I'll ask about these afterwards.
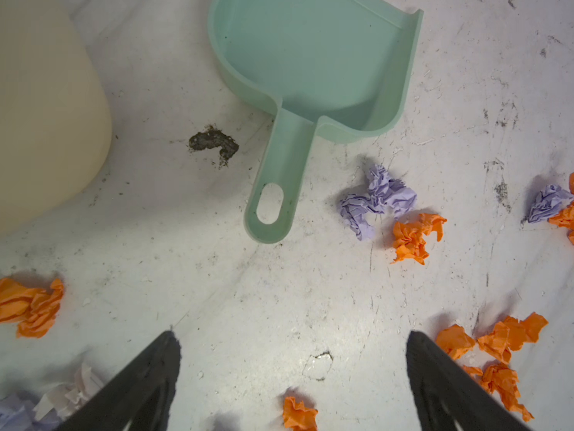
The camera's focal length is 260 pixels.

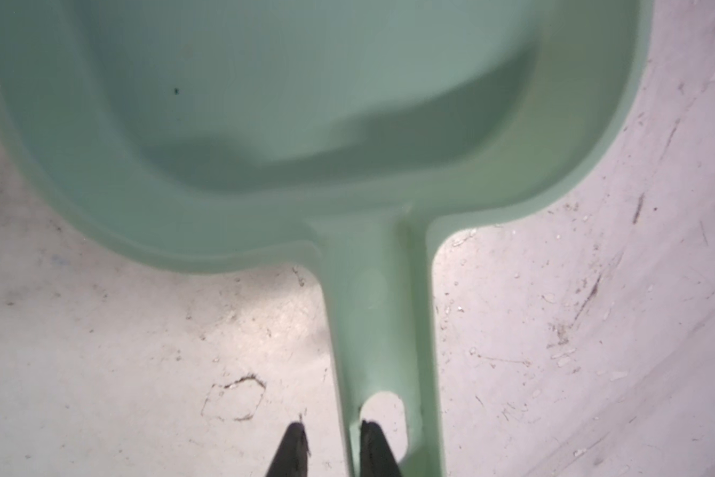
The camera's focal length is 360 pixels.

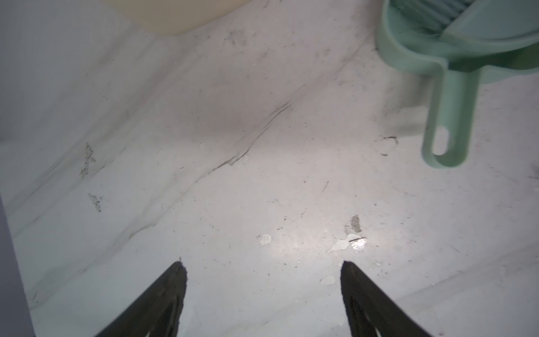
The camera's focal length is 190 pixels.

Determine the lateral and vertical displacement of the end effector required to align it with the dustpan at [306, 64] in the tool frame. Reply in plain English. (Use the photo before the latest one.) To aim the arm at the dustpan at [306, 64], jog it 7 millimetres to the left and 84 millimetres up.
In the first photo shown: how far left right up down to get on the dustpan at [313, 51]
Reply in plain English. Aligning the claw with the dustpan at [313, 51] in the gripper frame takes 16 millimetres to the right and 92 millimetres up.
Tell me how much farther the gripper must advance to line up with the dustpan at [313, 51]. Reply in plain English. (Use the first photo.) Only counting the approach direction, the dustpan at [313, 51] is forward of the fingertip plane by 163 millimetres.
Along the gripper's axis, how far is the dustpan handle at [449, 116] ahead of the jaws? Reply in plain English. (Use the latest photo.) Along the gripper's pointing direction, the dustpan handle at [449, 116] lies ahead of the fingertips by 98 millimetres.
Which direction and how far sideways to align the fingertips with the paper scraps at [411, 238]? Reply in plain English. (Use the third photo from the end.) The left-right offset of the paper scraps at [411, 238] with respect to the end effector is 91 millimetres to the right.
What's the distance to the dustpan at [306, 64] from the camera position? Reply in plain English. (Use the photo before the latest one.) Measured from the camera, the dustpan at [306, 64] is 98 millimetres away.
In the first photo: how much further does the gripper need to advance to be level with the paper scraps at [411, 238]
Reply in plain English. Along the gripper's pointing direction, the paper scraps at [411, 238] lie ahead of the fingertips by 105 millimetres.
